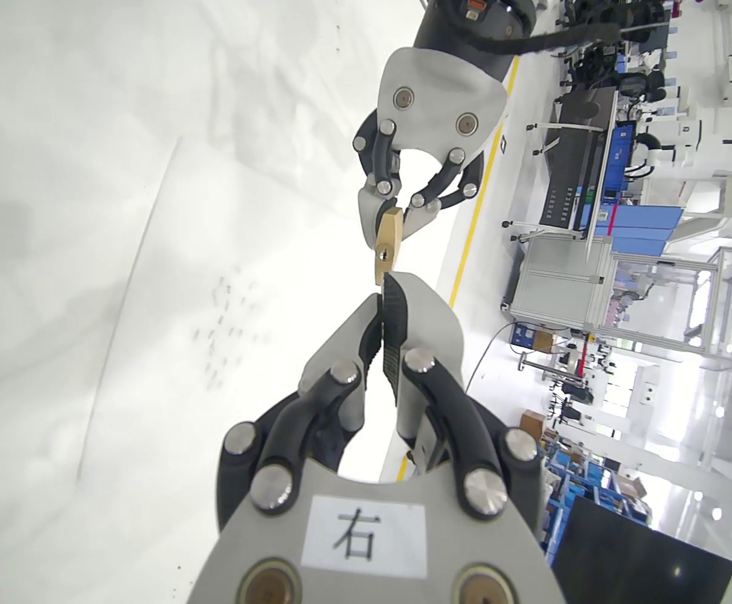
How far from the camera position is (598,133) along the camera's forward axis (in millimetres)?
2462

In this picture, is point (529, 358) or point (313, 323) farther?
point (529, 358)

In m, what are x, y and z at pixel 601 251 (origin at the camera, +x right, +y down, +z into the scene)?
(2.280, -0.485, 2.631)

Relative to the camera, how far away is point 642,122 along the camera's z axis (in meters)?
2.87

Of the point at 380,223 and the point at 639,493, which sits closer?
the point at 380,223

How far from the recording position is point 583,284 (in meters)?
2.67

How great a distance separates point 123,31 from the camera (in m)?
0.18

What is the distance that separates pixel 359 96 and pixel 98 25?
255mm

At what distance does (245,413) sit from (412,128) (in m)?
0.31

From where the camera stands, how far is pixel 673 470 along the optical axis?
4139mm

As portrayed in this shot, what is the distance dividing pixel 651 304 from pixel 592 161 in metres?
1.42

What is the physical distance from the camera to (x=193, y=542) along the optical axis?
29.8 centimetres

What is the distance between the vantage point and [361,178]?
1.197 ft

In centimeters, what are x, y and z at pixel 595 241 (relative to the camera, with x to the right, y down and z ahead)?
(225.6, -59.3, 267.3)

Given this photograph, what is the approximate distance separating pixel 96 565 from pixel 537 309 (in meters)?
3.36

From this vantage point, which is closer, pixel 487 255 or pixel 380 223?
pixel 380 223

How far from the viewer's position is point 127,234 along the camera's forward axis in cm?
21.1
